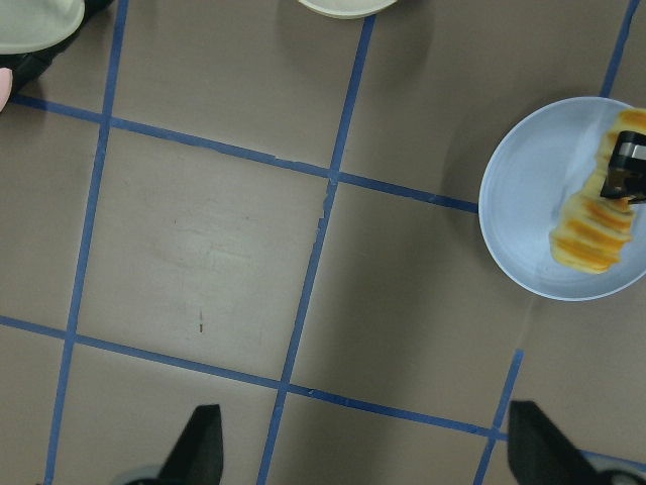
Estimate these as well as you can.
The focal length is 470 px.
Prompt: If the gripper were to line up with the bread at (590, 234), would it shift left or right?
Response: right

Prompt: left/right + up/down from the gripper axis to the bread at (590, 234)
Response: right by 8.8 inches, then up by 1.5 inches

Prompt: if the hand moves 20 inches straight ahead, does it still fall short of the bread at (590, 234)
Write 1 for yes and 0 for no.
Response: 0

